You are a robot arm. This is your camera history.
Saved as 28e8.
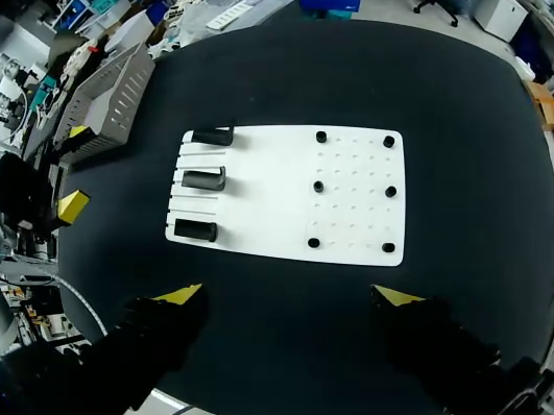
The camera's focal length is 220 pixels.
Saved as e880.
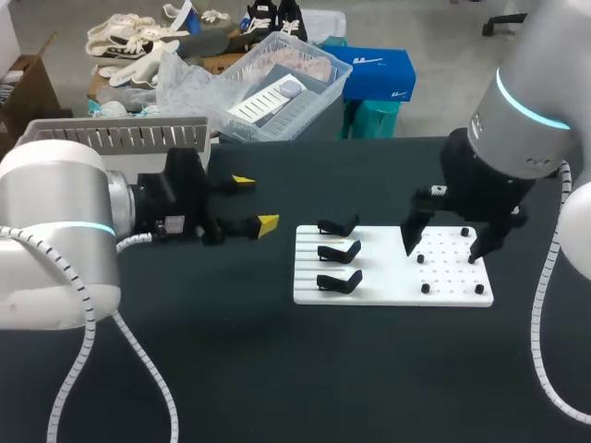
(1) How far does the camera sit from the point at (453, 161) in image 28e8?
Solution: Approximately 21.2 centimetres
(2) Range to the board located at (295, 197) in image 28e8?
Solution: Approximately 24.3 centimetres
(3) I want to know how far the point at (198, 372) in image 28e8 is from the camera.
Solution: Approximately 24.3 centimetres
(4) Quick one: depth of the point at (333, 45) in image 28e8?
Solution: Approximately 28.0 centimetres
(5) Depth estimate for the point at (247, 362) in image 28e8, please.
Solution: Approximately 23.1 centimetres
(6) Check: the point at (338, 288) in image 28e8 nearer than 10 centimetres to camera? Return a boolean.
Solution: False
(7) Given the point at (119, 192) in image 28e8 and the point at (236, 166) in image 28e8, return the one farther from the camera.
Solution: The point at (119, 192) in image 28e8
